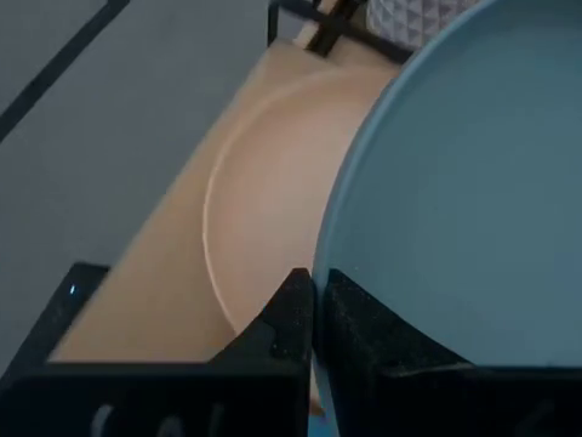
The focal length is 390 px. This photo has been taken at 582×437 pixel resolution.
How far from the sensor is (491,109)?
12.8cm

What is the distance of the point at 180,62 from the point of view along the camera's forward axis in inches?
46.89

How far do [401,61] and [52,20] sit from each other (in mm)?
1241

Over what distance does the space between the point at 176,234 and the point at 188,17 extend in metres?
1.20

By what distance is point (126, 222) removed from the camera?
1006 millimetres

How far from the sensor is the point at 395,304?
12.3 centimetres

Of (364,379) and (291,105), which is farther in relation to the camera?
(291,105)

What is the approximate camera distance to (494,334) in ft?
0.47

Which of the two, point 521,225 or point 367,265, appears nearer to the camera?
point 367,265

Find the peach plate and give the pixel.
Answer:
[263,199]

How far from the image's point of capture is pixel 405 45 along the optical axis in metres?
0.42

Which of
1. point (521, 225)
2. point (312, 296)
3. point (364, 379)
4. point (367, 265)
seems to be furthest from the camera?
point (521, 225)

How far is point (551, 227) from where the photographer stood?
14.4 cm

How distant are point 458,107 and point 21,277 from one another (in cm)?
108.5

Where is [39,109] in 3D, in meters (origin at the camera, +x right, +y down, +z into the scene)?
(-0.714, -0.308, 1.097)

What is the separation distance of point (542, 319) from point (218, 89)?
1149mm

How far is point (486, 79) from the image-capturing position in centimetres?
12.5

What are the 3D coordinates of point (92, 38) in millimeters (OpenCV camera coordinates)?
(-610, -554, 1195)
